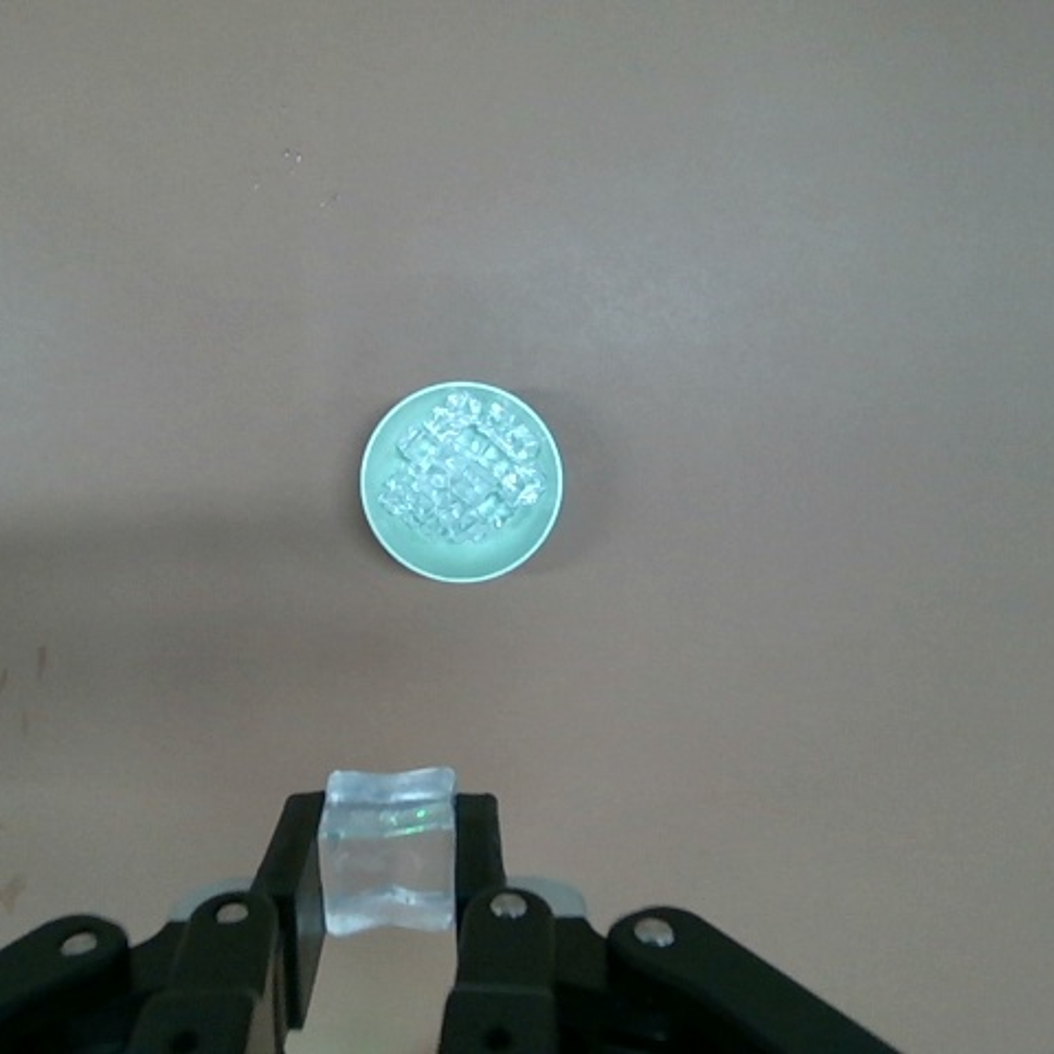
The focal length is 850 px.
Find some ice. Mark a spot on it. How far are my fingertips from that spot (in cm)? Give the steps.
Where the fingertips would meet: pixel (390, 839), depth ≈ 16.4 cm
Ice: pixel (389, 822), depth ≈ 15.1 cm
Forward = object depth - fingertip depth = 15.1 - 16.4 = -1.3 cm
Right of the fingertips ≈ 0.1 cm
Down from the fingertips ≈ -0.8 cm
Total distance = sqrt(forward^2 + right^2 + down^2) = sqrt((-1.3)^2 + 0.1^2 + (-0.8)^2) = 1.5 cm
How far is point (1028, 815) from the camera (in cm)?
63.9
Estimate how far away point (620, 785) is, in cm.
64.9
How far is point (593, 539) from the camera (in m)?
0.619
